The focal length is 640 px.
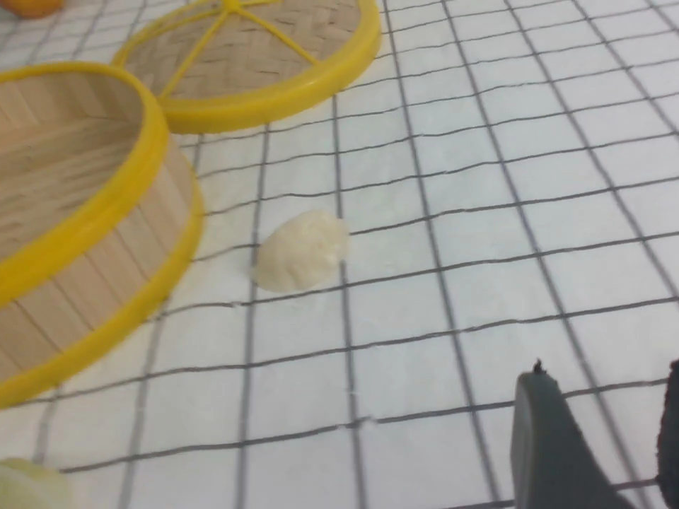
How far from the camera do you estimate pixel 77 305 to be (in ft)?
1.005

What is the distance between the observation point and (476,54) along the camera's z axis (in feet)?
1.505

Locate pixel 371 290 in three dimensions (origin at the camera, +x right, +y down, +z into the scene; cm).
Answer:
(1.6, 1.8, 31.3)

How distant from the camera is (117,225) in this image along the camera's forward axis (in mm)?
309

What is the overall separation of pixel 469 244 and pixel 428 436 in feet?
0.355

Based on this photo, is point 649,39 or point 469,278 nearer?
point 469,278

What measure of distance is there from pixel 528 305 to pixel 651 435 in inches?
2.99

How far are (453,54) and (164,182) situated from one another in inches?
9.43

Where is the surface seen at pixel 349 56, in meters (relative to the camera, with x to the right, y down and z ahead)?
(0.007, -0.141, 0.461)

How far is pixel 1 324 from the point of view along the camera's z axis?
0.948 ft

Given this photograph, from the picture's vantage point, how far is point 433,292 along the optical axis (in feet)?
0.993

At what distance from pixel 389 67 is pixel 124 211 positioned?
0.241 metres

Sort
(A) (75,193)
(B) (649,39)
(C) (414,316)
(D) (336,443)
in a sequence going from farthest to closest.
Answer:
1. (B) (649,39)
2. (A) (75,193)
3. (C) (414,316)
4. (D) (336,443)

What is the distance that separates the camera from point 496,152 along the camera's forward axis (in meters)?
0.370

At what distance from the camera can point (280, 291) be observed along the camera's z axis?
0.327m

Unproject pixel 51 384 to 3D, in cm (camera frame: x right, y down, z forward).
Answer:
(-14.0, 6.4, 31.7)

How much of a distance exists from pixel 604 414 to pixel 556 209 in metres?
0.121

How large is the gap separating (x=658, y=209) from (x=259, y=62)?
283mm

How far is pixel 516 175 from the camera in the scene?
0.351 m

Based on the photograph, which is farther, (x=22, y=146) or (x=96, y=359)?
(x=22, y=146)

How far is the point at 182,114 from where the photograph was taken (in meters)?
0.452

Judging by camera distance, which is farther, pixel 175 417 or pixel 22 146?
pixel 22 146

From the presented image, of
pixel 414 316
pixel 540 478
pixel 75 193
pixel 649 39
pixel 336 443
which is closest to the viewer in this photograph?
pixel 540 478
